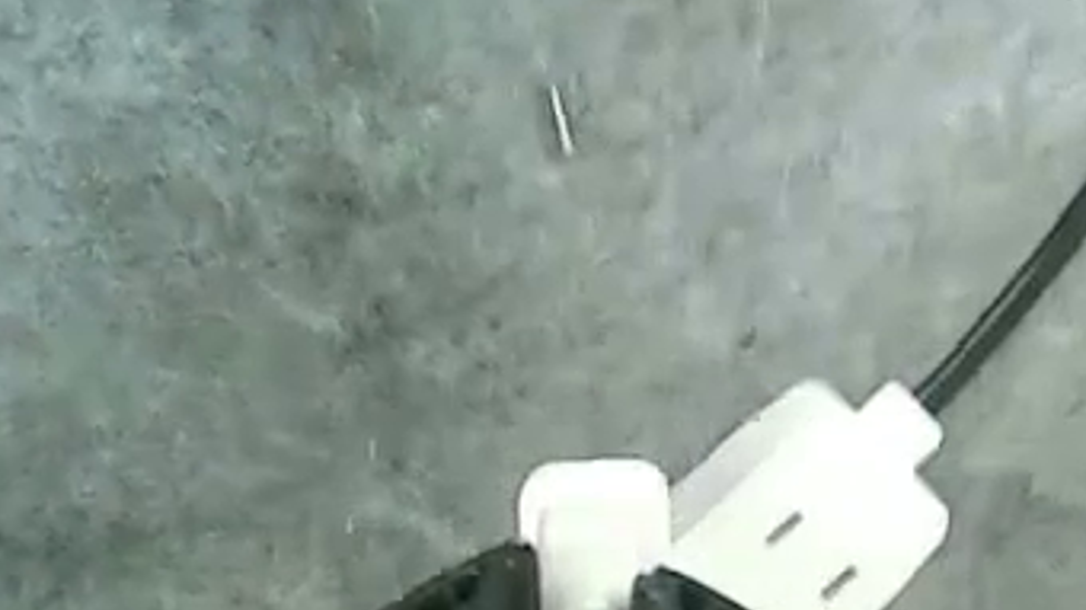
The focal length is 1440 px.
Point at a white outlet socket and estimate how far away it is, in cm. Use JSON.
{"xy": [819, 525], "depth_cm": 20.7}
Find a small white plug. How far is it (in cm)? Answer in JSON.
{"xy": [589, 515], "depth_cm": 14.8}
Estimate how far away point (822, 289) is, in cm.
21.5
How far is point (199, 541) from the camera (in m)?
0.209
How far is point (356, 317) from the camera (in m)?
0.206
